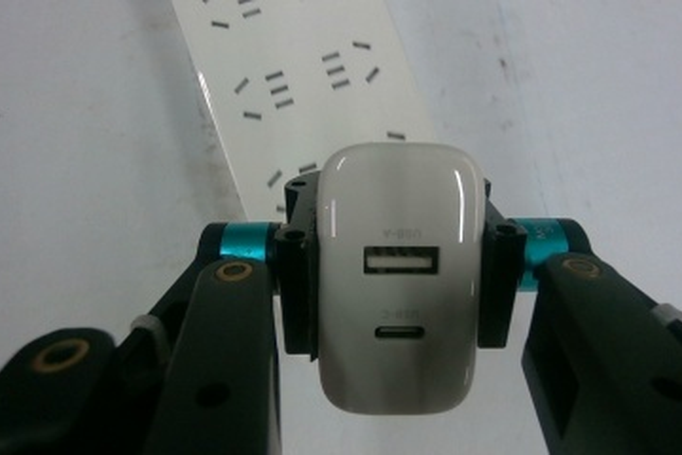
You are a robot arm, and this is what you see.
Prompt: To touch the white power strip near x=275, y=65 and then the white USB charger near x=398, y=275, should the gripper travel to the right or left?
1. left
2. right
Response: 2

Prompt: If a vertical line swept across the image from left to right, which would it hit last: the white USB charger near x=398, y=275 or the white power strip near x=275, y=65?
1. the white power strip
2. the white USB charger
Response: 2

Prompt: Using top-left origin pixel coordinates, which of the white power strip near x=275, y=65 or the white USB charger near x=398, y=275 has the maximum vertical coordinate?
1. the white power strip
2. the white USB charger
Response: 2

